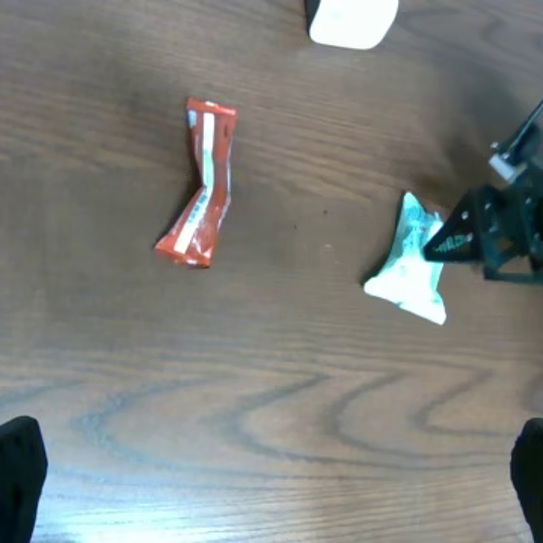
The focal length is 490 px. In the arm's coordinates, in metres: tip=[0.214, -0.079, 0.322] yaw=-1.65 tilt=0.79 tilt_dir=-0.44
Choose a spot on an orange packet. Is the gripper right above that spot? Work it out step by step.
Orange packet: pixel (189, 242)
Where the gripper would land: (134, 415)
Gap right in the image ≈ 0.031 m
Gap up in the image ≈ 0.147 m
Image right, in the arm's axes = (cos(yaw), sin(yaw)) = (cos(-1.65), sin(-1.65)) = (-0.079, -0.997)
Image up, in the arm's axes = (-sin(yaw), cos(yaw)) = (0.997, -0.079)
Move = gap right × image right + gap up × image up = 0.031 × (-0.079, -0.997) + 0.147 × (0.997, -0.079) = (0.144, -0.043) m
New position = tip + move = (0.214, -0.079) + (0.144, -0.043) = (0.358, -0.122) m
Length of the move = √(0.144² + (-0.043)²) = 0.150 m
Lined up (within 0.02 m)? 0.150 ≥ 0.02, so no
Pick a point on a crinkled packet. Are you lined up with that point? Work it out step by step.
Crinkled packet: pixel (403, 284)
Where the gripper would land: (134, 415)
Gap right in the image ≈ 0.250 m
Gap up in the image ≈ 0.131 m
Image right, in the arm's axes = (cos(yaw), sin(yaw)) = (cos(-1.65), sin(-1.65)) = (-0.079, -0.997)
Image up, in the arm's axes = (-sin(yaw), cos(yaw)) = (0.997, -0.079)
Move = gap right × image right + gap up × image up = 0.250 × (-0.079, -0.997) + 0.131 × (0.997, -0.079) = (0.111, -0.260) m
New position = tip + move = (0.214, -0.079) + (0.111, -0.260) = (0.325, -0.339) m
Length of the move = √(0.111² + (-0.260)²) = 0.283 m
Lined up (within 0.02 m)? 0.283 ≥ 0.02, so no
